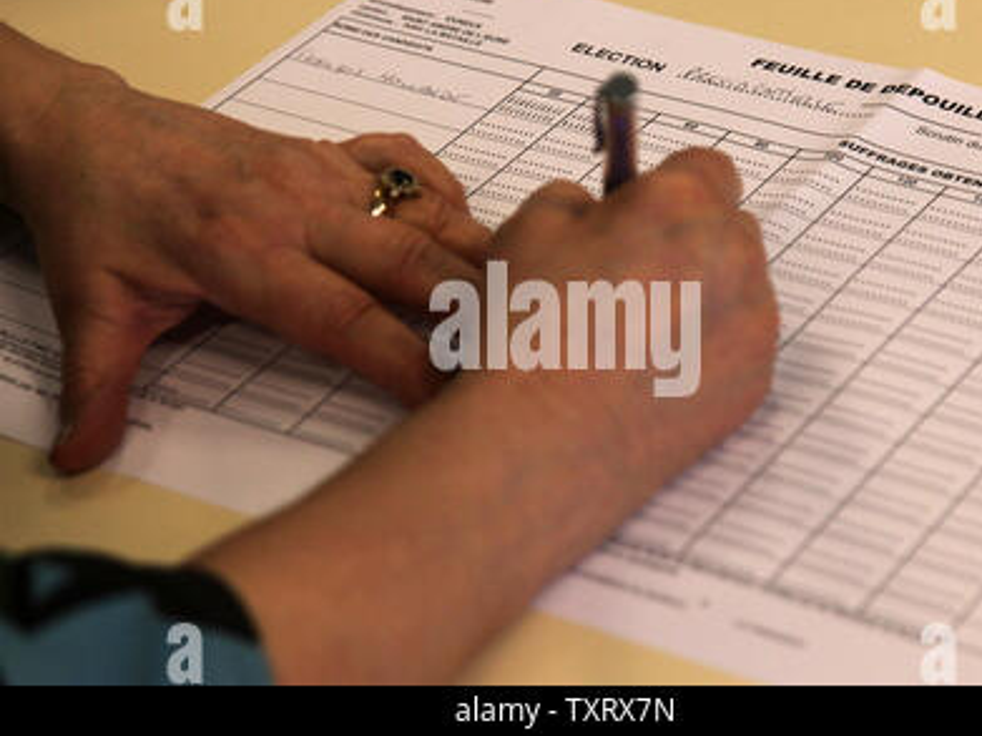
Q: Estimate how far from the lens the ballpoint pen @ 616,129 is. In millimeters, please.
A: 786 mm
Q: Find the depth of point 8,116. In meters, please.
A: 0.907 m
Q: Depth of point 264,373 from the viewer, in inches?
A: 34.0 in
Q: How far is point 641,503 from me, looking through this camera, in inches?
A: 31.1 in
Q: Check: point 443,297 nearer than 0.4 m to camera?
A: nope
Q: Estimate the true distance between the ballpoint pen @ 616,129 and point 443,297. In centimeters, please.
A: 9.4 cm
